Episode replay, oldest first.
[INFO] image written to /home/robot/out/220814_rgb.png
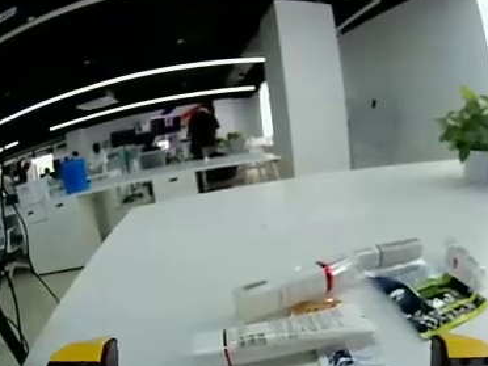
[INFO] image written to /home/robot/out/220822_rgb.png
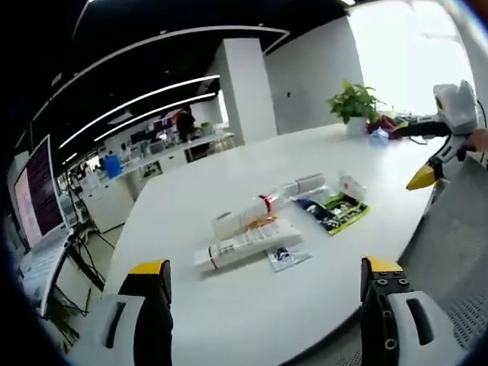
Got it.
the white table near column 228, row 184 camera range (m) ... 0.6
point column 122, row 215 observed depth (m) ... 2.1
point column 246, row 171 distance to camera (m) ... 0.7
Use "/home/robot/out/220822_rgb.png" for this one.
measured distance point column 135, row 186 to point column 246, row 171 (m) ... 2.8
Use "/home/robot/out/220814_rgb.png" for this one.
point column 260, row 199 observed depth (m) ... 0.9
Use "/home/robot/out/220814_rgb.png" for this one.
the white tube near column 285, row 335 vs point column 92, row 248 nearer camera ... white tube near column 285, row 335
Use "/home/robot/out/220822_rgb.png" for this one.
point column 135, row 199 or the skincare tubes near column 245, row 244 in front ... skincare tubes near column 245, row 244
